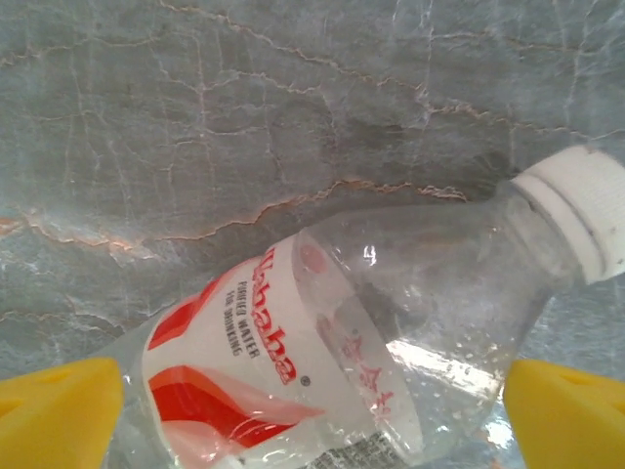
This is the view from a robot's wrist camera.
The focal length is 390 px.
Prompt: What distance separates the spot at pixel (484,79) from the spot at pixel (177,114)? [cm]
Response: about 10.2 centimeters

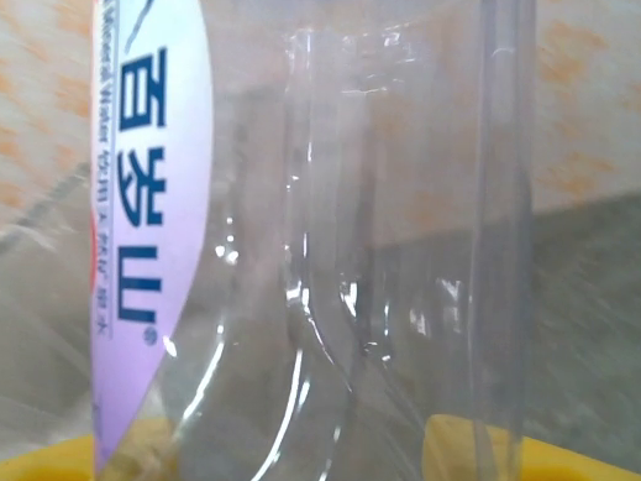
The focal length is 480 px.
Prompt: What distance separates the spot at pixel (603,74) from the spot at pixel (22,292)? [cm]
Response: about 46.8 centimeters

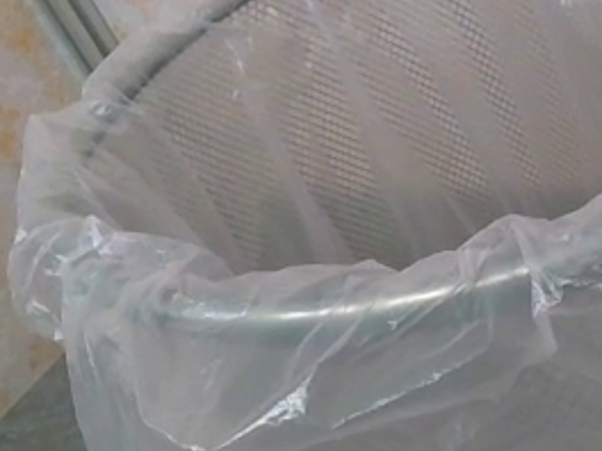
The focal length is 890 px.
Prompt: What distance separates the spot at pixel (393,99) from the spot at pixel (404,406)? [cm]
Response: about 24.0 centimeters

